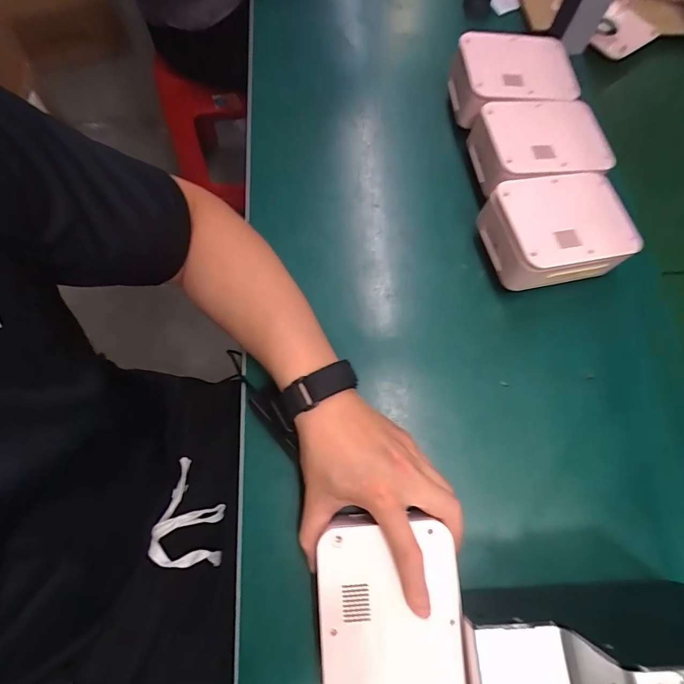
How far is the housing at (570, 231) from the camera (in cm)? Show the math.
Edges: (482, 241), (627, 212)
Real size ≈ 15.2 cm
Apparent size = √((627 − 482)² + (241 − 212)²) = 148 px
Focal length ≈ 390 px
Depth = focal length × real size / apparent size = 390 × 15.2 / 148 = 40.1 cm
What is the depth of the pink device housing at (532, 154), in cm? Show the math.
Edges: (468, 154), (599, 126)
Real size ≈ 14.8 cm
Apparent size = √((599 − 468)² + (154 − 126)²) = 134 px
Depth = focal length × real size / apparent size = 390 × 14.8 / 134 = 43.1 cm
